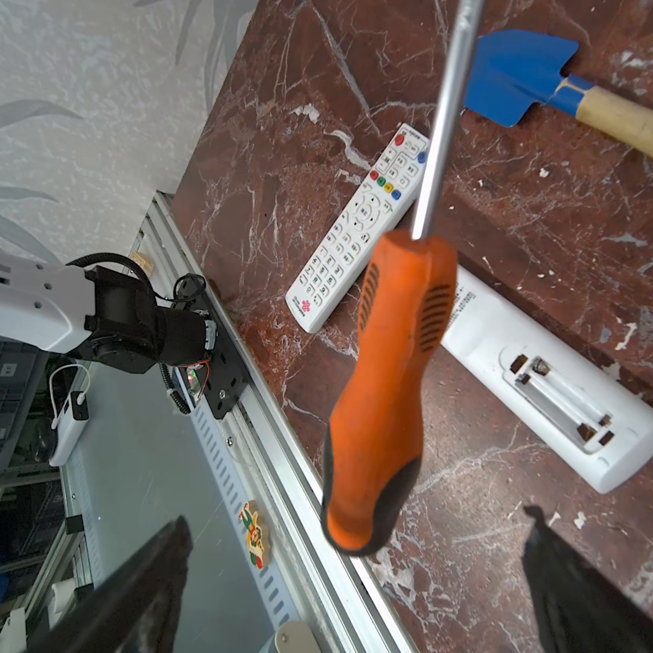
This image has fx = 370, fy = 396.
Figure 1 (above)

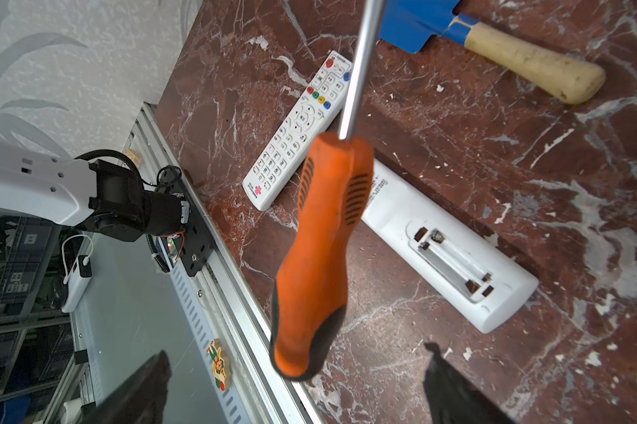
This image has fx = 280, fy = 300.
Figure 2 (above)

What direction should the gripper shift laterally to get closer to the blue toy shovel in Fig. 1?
Right.
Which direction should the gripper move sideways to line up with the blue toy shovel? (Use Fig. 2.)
Right.
